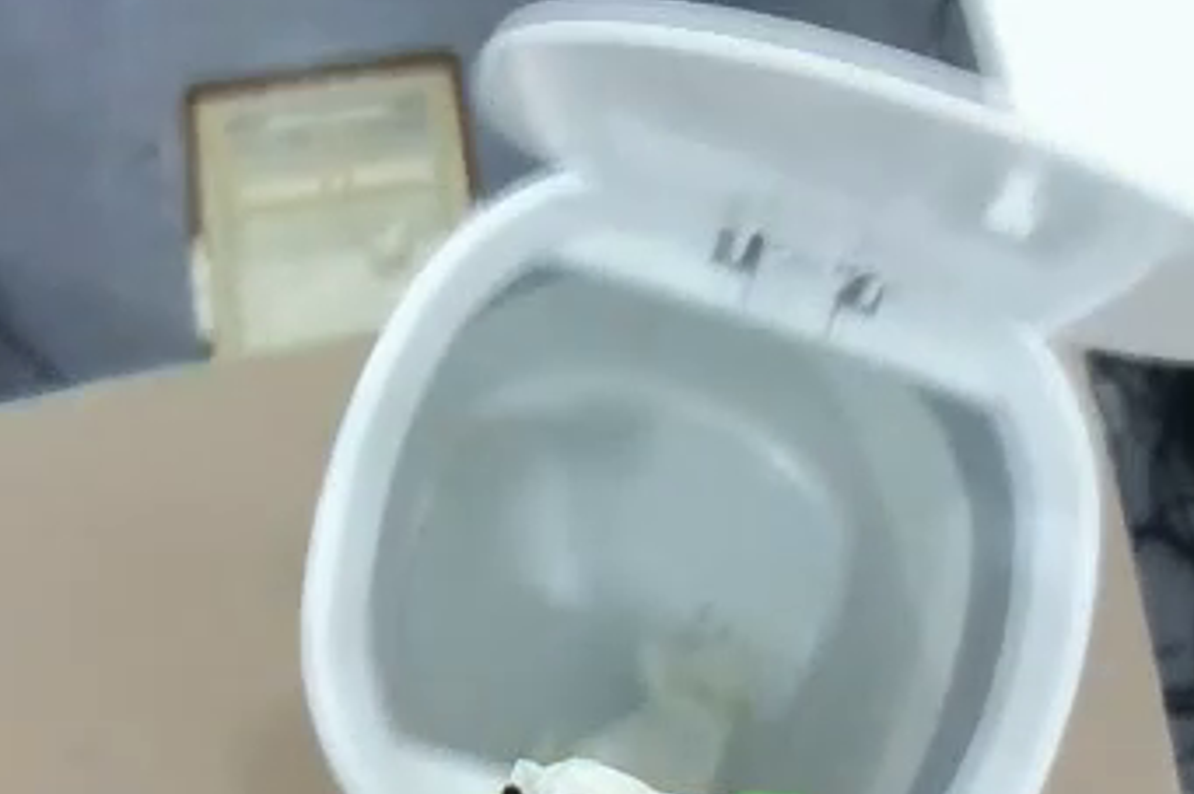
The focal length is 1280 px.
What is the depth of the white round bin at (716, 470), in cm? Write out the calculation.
Physical span ≈ 13.3 cm
Opposite edges: (372, 354), (1086, 624)
Span in pixels = √((1086 − 372)² + (624 − 354)²) = 763 px
Depth = focal length × physical span / span in pixels = 1280 × 13.3 / 763 = 22.3 cm
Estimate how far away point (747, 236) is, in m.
0.219
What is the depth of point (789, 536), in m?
0.246
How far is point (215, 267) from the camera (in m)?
1.031
